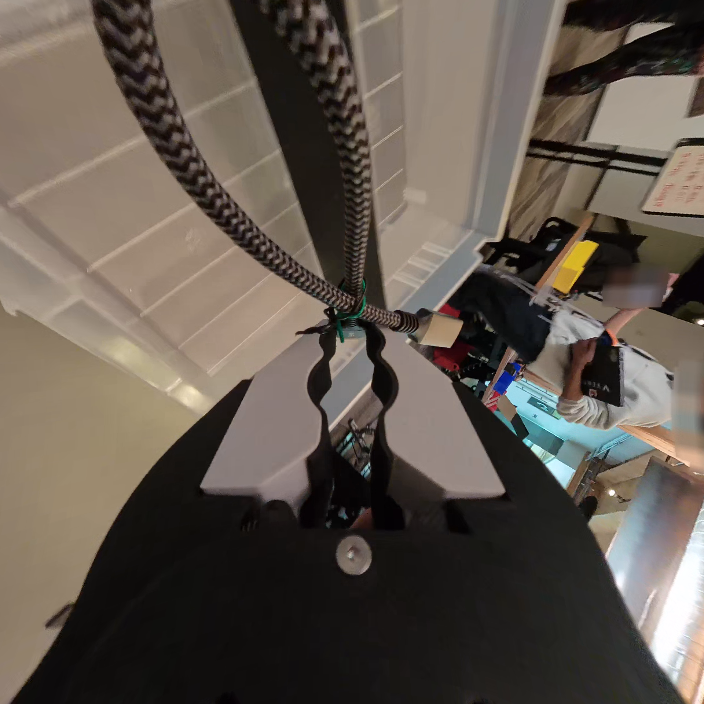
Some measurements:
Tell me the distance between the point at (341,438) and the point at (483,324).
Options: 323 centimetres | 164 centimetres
164 centimetres
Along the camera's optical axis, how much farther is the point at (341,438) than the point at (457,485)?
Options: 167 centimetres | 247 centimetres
247 centimetres
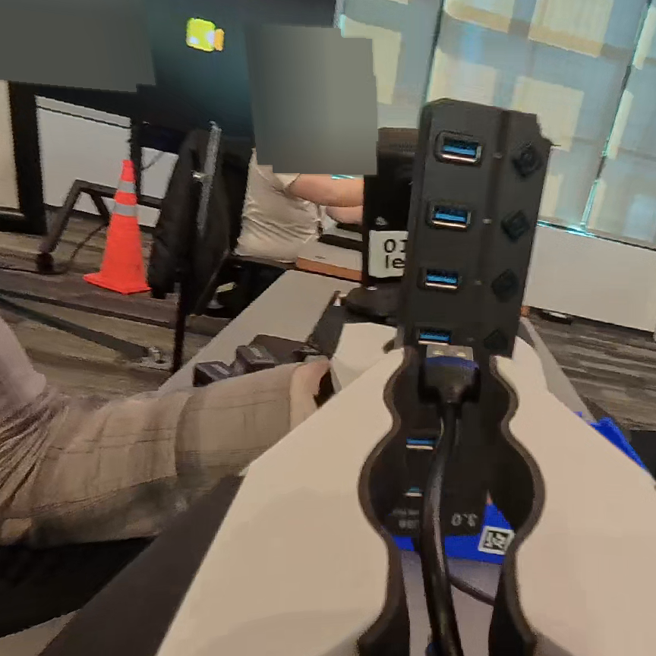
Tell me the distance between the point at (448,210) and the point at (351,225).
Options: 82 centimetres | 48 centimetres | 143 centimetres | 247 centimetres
247 centimetres
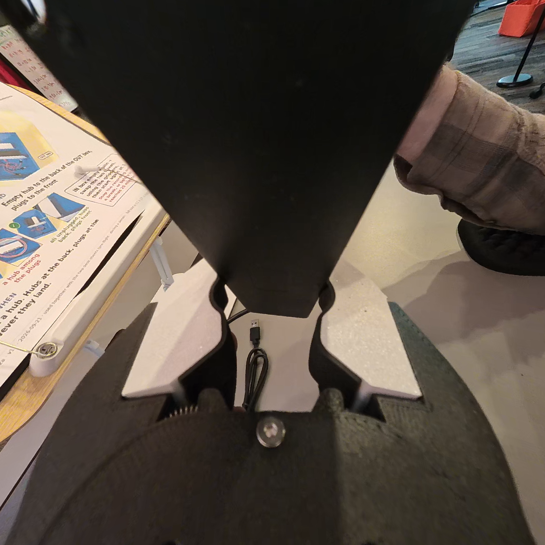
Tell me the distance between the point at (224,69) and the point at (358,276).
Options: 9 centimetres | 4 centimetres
9 centimetres
